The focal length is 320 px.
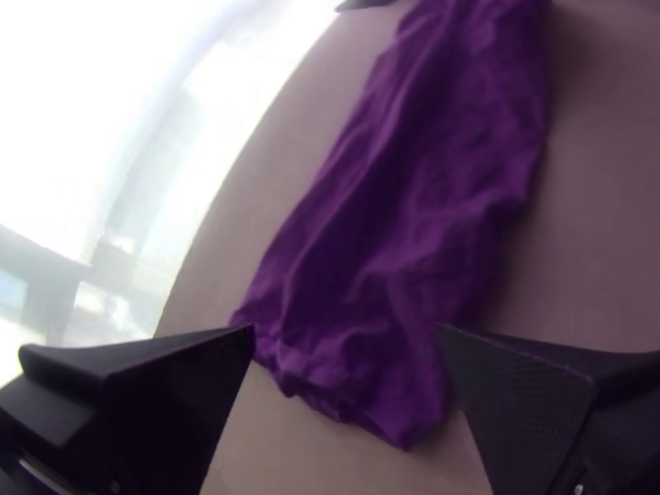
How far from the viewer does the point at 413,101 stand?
0.891 ft

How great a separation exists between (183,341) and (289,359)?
7.04 inches

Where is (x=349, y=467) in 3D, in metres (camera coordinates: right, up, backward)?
(0.014, -0.178, -0.211)

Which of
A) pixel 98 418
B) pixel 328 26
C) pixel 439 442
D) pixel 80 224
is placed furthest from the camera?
pixel 328 26

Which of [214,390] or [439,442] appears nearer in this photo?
[214,390]

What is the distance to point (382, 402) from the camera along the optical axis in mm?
206

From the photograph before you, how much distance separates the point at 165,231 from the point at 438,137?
51.7 centimetres

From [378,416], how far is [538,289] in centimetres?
14.6

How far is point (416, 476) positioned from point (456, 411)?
5.9 centimetres

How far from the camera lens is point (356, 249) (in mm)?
254

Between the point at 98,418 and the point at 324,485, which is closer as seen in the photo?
the point at 98,418

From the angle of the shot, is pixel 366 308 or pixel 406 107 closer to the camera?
pixel 366 308

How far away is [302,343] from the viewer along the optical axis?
245mm

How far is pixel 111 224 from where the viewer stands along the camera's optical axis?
0.479 metres

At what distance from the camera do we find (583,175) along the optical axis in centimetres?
18.9

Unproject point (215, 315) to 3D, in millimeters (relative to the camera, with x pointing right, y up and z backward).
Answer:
(-147, -86, -380)

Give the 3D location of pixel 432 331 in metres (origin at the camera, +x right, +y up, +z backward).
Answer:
(0.069, -0.057, -0.202)

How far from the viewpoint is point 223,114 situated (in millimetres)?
576

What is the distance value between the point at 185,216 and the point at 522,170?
570mm

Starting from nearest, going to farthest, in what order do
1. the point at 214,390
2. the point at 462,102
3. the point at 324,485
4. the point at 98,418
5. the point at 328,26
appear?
the point at 98,418
the point at 214,390
the point at 324,485
the point at 462,102
the point at 328,26

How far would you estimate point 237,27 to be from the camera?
1.753 ft

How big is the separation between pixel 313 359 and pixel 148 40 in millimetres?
607

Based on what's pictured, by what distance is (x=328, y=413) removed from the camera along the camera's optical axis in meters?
0.231
